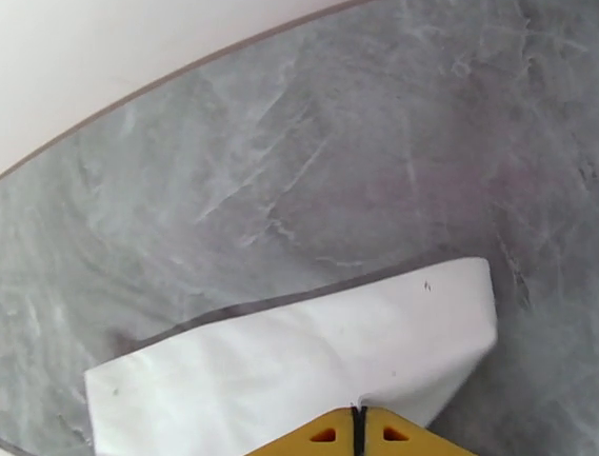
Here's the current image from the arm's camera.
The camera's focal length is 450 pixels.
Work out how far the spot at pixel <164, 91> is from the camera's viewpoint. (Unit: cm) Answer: 19.0 centimeters
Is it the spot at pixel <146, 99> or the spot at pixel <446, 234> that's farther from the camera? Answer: the spot at pixel <146, 99>
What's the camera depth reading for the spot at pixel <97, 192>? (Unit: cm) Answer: 20.3 centimeters
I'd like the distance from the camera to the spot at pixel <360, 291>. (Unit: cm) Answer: 14.2 centimeters
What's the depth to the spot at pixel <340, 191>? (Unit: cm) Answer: 15.1 centimeters
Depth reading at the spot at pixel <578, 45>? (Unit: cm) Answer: 11.9 centimeters
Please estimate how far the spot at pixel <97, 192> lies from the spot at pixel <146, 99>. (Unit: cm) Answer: 5.2 centimeters
